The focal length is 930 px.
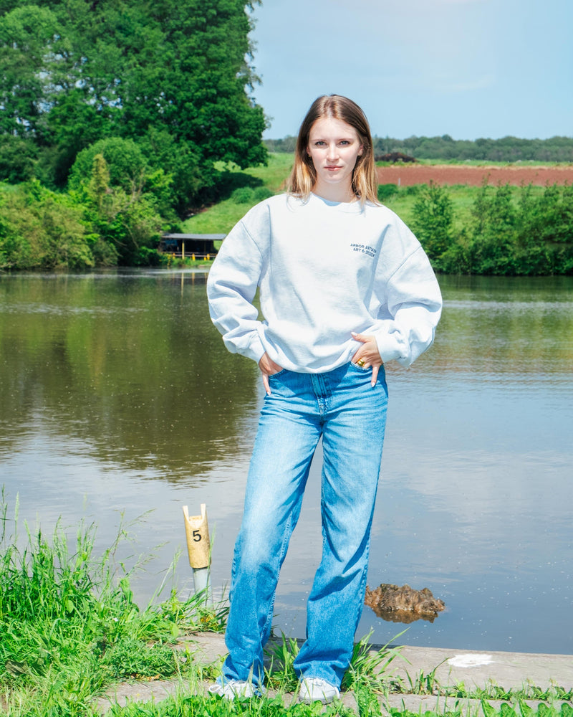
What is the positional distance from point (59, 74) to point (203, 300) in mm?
61205

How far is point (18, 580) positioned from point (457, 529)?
3.00 metres

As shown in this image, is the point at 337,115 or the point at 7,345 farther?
the point at 7,345

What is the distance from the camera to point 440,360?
13883mm

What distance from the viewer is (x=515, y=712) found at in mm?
2672

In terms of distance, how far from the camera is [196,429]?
27.7 feet

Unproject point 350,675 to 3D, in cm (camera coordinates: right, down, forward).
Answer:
(21, 103, 301)

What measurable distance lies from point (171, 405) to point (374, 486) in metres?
6.83

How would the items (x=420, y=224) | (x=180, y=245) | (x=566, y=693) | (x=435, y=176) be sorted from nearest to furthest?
(x=566, y=693) < (x=420, y=224) < (x=180, y=245) < (x=435, y=176)

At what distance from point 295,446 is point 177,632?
902 millimetres

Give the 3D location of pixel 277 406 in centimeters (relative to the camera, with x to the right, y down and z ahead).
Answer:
(-3, 15, 294)

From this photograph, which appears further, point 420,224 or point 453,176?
point 453,176

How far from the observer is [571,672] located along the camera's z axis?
10.2 ft

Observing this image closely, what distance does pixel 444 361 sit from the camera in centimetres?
1377

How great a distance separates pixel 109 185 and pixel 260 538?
197ft

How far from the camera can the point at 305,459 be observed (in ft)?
9.51

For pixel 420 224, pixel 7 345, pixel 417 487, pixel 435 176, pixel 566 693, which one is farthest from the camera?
pixel 435 176

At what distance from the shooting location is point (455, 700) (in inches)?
112

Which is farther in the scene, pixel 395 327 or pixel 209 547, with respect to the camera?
pixel 209 547

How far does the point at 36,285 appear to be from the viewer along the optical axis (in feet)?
99.6

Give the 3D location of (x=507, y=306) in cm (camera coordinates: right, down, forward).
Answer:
(578, -136, 2420)

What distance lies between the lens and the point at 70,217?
44656 mm

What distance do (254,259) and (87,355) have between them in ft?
34.9
